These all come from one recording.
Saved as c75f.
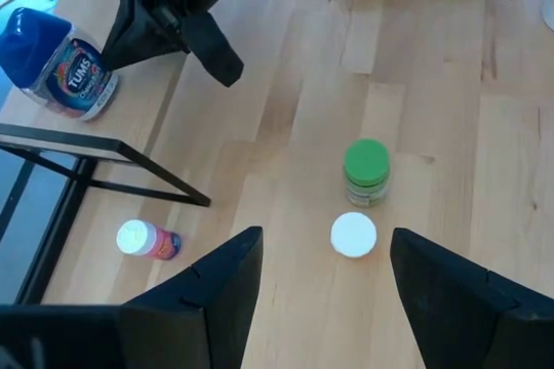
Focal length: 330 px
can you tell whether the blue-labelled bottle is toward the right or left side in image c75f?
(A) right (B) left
B
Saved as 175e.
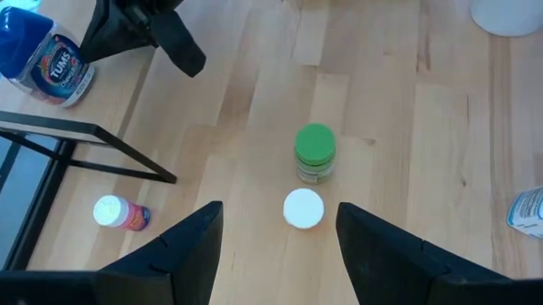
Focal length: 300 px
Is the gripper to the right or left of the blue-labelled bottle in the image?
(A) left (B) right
B
